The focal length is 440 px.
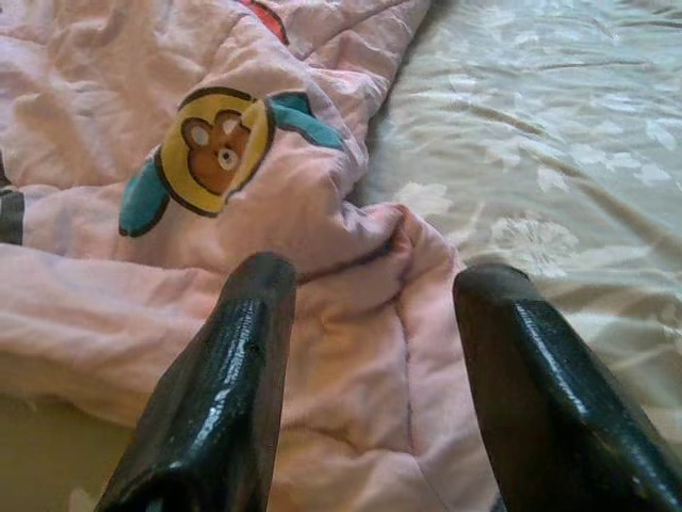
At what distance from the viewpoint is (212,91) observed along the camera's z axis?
0.226 m

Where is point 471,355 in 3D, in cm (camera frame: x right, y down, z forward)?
(3.0, 2.2, 9.6)

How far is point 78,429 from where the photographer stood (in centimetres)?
19.4

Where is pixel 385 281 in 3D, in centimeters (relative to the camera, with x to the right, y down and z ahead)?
(2.3, 1.2, 21.8)

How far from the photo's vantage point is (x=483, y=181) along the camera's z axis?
0.310 m

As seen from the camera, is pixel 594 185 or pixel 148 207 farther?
pixel 594 185

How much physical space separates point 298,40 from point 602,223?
10.43 inches

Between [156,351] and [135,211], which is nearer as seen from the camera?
[156,351]

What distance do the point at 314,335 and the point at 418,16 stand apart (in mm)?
377

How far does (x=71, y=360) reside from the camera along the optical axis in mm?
164

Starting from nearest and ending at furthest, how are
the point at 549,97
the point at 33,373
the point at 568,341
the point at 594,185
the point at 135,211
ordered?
the point at 568,341 < the point at 33,373 < the point at 135,211 < the point at 594,185 < the point at 549,97

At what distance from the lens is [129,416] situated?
6.90 inches

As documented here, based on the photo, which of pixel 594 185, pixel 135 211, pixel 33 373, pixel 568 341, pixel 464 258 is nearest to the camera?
pixel 568 341

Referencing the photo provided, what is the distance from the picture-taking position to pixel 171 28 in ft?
0.838

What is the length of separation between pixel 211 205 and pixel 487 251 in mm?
167

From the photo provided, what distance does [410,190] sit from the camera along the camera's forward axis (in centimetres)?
30.3

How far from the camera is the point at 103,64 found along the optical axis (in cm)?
26.5

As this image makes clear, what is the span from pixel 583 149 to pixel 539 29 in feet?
0.719

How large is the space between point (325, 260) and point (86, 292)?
104mm

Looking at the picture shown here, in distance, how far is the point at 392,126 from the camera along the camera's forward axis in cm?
35.0

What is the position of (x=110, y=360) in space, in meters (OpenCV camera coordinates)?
(-0.089, 0.040, 0.166)

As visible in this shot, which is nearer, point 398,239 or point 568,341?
point 568,341

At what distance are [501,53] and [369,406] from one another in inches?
15.79
